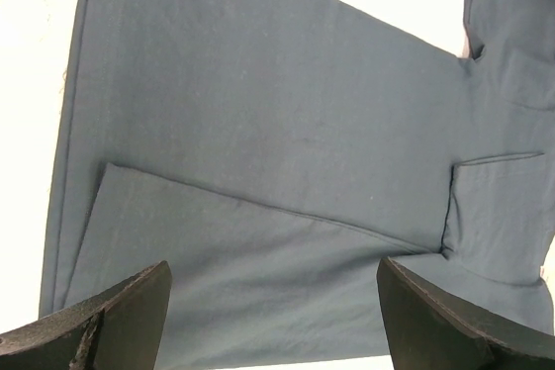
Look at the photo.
Measured left/right from the fingertips, the cloth at <296, 138> sits 2 cm to the right.
The approach-axis offset between the TCP and the cloth at <296, 138> is 19 cm.
